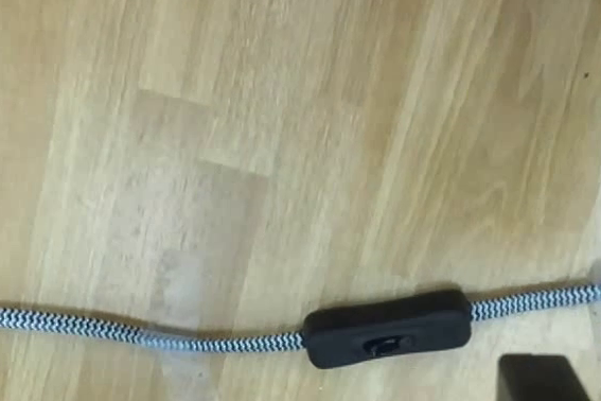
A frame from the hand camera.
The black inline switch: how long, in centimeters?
Around 5.7 centimeters.
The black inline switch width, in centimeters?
Around 1.9 centimeters.
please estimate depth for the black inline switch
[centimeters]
Around 26.3 centimeters.
